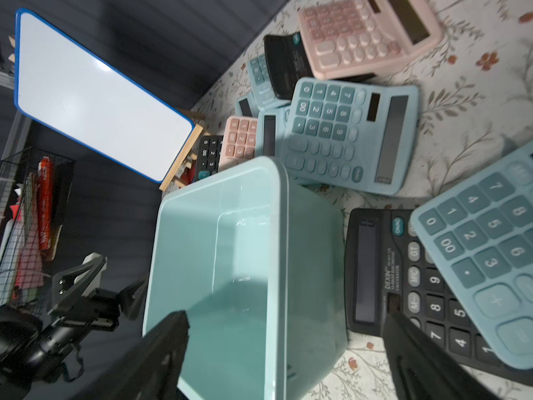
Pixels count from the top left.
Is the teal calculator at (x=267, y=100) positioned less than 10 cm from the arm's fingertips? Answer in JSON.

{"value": false}

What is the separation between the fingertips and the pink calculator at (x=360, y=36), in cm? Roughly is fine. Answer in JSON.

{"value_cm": 30}

